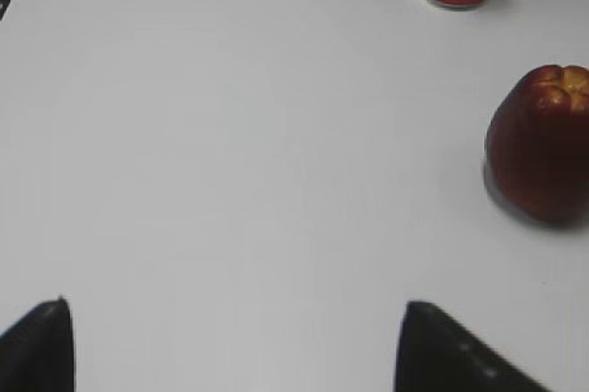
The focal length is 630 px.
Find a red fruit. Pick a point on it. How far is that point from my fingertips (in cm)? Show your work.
Where the fingertips would meet: at (232, 366), depth ≈ 12.0 cm
Red fruit: at (557, 145), depth ≈ 32.5 cm
Forward = object depth - fingertip depth = 32.5 - 12.0 = 20.5 cm
Right of the fingertips ≈ 16.9 cm
Down from the fingertips ≈ -5.2 cm
Distance = √(forward² + right² + down²) = √(20.5² + 16.9² + (-5.2)²) = 27.1 cm
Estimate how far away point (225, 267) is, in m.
0.369
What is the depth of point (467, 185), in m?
0.388
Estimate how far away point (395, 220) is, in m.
0.378
